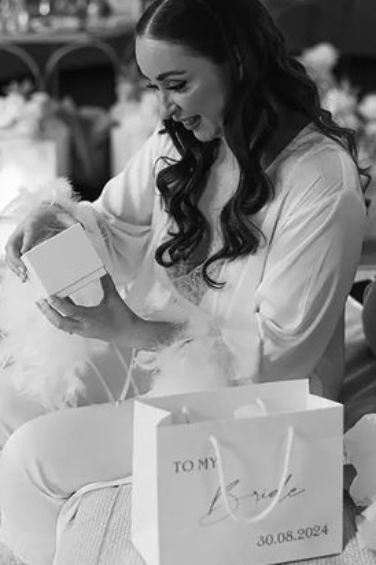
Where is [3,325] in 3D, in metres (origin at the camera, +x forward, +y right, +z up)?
(1.86, -0.27, -0.06)

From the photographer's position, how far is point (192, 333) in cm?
171

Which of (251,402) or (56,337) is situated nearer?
(251,402)

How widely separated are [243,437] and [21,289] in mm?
531

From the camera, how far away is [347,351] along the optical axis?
2098 mm

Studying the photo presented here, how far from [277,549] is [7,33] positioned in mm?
3009

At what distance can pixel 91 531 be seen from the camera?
1.61 m

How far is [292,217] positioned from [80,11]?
107 inches

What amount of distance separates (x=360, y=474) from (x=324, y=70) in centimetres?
278

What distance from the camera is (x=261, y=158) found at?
5.87 feet

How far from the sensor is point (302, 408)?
1545 millimetres

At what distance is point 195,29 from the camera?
1672 millimetres

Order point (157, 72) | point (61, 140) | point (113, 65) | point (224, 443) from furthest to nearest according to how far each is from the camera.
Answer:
point (113, 65) → point (61, 140) → point (157, 72) → point (224, 443)

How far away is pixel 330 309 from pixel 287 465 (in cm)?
32

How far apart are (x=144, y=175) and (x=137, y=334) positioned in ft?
1.21

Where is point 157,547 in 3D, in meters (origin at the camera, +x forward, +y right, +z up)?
(1.47, -0.04, -0.30)

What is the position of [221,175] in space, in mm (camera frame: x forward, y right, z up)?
(1890, 49, 157)

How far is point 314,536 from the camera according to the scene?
60.1 inches

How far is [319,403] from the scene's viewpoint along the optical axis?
151 centimetres

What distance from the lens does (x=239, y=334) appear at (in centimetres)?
172

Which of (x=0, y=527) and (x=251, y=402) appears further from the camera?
(x=0, y=527)

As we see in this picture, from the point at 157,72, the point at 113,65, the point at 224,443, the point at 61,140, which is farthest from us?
the point at 113,65

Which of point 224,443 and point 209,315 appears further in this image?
point 209,315
